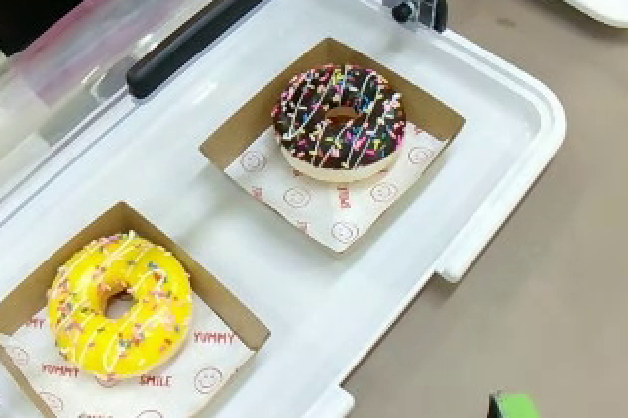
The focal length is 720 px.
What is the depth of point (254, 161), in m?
0.509
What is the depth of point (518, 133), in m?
0.513
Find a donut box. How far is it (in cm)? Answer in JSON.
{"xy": [331, 214], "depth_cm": 48.4}
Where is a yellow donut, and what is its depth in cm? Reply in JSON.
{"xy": [127, 345], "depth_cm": 42.1}
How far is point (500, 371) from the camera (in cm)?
43.5
